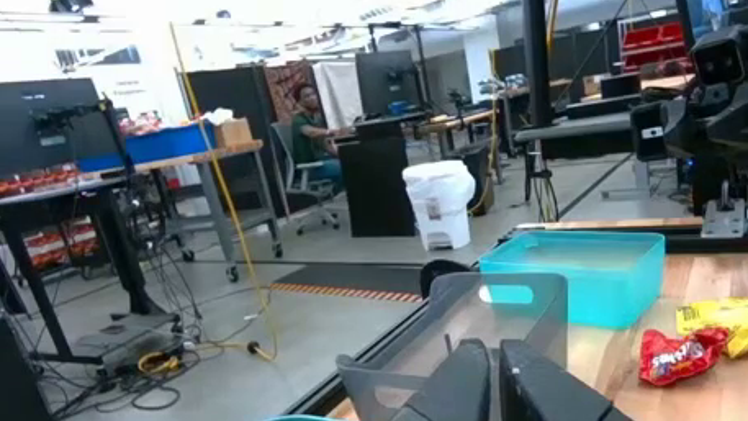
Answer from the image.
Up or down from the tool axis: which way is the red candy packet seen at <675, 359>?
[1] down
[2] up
[1] down
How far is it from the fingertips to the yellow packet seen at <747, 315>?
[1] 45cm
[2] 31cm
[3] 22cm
[1] 45cm
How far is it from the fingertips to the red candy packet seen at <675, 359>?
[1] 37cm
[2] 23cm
[1] 37cm
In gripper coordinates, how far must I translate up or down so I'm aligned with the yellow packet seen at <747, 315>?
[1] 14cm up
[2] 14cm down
[2] 14cm down
